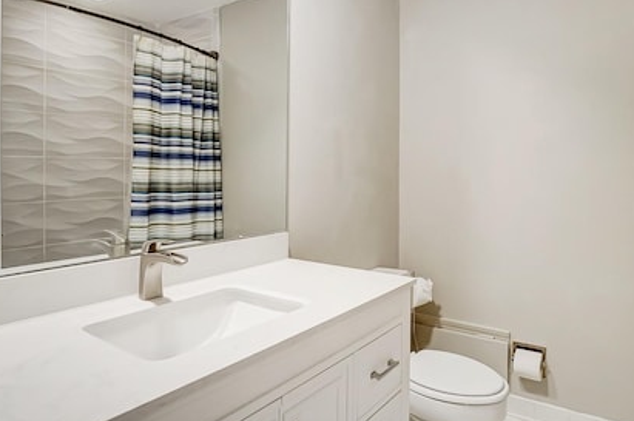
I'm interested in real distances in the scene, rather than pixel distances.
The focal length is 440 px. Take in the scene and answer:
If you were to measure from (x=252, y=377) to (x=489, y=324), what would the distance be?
1.72 metres

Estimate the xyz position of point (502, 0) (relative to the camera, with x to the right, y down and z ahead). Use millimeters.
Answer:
(938, -1061, 2070)

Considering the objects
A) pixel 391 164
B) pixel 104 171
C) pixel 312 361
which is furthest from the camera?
pixel 391 164

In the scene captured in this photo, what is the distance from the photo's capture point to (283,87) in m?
1.72

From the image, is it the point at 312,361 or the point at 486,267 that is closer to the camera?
the point at 312,361

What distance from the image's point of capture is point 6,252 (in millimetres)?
1084

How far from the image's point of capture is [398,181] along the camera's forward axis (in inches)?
97.8

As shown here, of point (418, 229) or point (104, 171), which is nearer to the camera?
point (104, 171)

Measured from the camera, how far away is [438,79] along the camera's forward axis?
90.7 inches

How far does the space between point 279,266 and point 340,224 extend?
19.4 inches

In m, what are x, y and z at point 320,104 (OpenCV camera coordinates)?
(0.02, -0.47, 1.89)

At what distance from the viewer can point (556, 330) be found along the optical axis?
2065 mm

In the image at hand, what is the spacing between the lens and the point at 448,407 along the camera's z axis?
66.2 inches

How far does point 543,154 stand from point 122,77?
5.96 feet

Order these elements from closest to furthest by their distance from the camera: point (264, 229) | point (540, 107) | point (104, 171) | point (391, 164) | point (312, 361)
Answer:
point (312, 361) → point (104, 171) → point (264, 229) → point (540, 107) → point (391, 164)

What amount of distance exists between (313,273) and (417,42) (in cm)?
155

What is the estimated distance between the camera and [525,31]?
6.62 feet

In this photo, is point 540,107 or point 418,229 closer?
point 540,107

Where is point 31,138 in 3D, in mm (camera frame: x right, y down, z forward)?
(-681, -179, 1096)

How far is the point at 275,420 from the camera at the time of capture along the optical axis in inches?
37.4

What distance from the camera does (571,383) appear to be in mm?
2046

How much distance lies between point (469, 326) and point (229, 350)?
1.75 metres

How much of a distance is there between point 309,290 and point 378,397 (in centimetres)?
36
